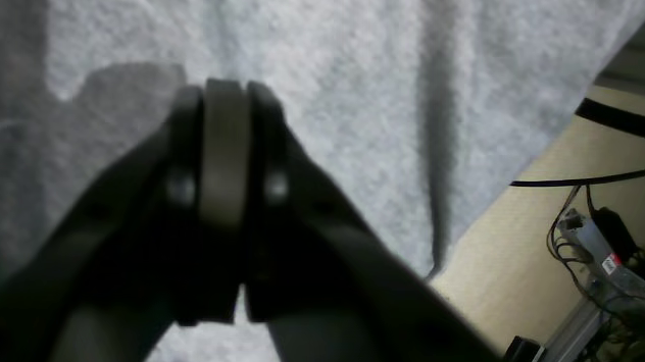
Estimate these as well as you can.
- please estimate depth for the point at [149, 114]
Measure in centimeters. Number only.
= 15
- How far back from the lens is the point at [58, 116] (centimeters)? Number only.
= 14
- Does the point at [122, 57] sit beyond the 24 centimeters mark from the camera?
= no
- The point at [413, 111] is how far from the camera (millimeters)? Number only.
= 206
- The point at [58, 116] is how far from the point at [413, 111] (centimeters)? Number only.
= 12
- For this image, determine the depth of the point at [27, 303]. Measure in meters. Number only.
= 0.06
